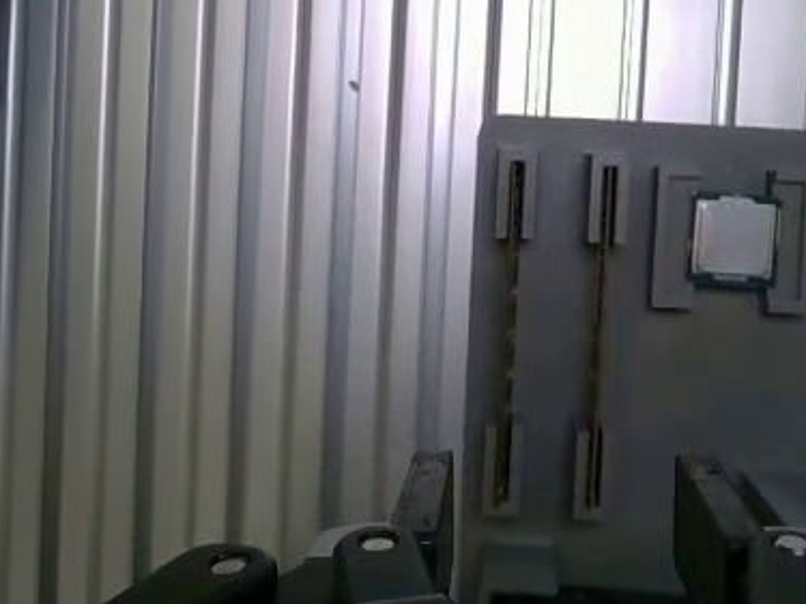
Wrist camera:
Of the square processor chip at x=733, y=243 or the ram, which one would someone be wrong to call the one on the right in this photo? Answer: The ram
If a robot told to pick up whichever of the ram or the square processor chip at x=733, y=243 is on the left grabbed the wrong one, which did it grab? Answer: The square processor chip
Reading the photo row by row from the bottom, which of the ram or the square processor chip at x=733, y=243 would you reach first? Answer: The ram
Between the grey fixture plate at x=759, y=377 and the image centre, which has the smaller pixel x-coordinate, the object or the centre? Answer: The centre
